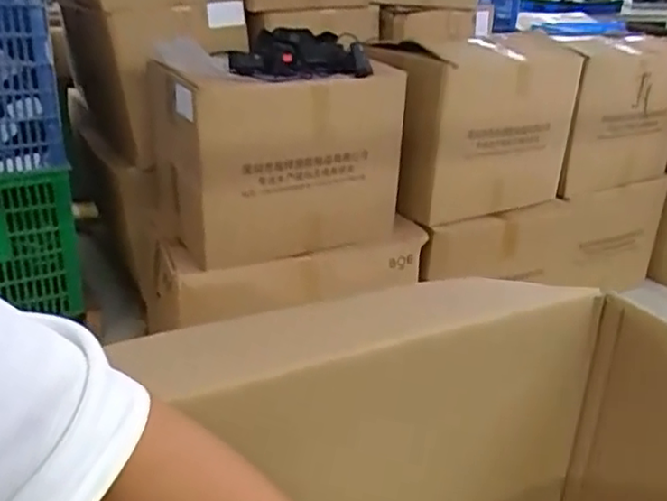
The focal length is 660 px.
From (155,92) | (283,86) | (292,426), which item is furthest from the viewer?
(155,92)

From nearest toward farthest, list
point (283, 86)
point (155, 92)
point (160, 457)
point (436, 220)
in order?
1. point (160, 457)
2. point (283, 86)
3. point (155, 92)
4. point (436, 220)

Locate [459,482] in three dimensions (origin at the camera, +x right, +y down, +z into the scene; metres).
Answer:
(0.120, 0.221, 0.630)

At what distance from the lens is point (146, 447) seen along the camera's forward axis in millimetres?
377

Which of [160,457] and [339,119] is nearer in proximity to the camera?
[160,457]

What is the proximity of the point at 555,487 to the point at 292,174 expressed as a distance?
0.90m

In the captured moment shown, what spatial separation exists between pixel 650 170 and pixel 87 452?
2020mm

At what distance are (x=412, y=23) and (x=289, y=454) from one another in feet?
4.71

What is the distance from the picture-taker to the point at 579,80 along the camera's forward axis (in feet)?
5.56

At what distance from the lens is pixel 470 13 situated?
191.9 cm

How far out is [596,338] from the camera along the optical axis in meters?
0.62

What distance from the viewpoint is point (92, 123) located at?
195.8 cm

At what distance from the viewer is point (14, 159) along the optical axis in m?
1.54

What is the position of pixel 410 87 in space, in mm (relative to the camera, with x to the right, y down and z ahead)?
(187, -398, 1610)

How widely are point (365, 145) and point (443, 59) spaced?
0.855 feet

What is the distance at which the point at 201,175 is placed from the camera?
139.5cm

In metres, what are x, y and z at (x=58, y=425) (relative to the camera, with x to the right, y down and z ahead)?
(-0.122, 0.078, 0.300)

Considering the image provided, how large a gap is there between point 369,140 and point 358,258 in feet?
0.90

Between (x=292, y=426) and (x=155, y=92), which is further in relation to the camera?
(x=155, y=92)

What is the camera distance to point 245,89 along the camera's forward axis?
51.16 inches

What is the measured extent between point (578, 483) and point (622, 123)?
140.2cm

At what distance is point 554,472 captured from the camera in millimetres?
691

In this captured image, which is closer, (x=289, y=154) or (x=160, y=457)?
(x=160, y=457)
